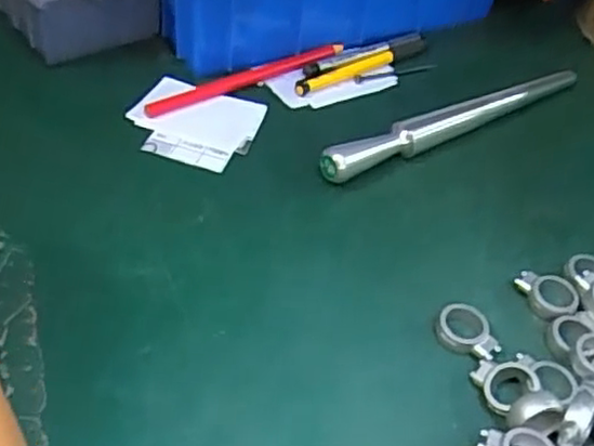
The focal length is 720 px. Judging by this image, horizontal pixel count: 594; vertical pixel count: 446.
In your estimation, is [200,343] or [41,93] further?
[41,93]

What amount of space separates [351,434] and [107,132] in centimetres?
25.6

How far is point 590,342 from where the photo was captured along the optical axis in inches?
14.20

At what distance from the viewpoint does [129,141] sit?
0.46 m

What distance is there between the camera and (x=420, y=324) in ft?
1.24

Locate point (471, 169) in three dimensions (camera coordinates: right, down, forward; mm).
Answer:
(114, -35, 471)

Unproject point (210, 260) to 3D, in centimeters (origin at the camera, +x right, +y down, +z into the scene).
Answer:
(-4.8, 2.1, 39.9)

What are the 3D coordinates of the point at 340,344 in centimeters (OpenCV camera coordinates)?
(2.2, 6.2, 36.7)

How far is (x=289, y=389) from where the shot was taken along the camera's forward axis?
1.146ft

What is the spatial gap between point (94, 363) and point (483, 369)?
0.19 m

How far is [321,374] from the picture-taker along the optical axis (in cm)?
35.6

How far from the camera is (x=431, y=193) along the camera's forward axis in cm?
45.0

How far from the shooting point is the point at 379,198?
1.472 feet

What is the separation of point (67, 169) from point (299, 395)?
8.34 inches

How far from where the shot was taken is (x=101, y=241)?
1.325 ft

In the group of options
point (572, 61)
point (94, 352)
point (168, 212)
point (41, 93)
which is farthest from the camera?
point (572, 61)

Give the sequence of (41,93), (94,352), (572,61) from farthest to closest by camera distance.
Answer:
(572,61)
(41,93)
(94,352)

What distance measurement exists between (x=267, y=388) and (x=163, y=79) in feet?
0.81

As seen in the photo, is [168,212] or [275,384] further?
[168,212]

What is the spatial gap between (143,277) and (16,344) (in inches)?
2.90

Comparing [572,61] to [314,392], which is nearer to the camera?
[314,392]

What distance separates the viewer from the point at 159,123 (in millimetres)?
467

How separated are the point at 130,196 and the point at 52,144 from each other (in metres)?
0.07
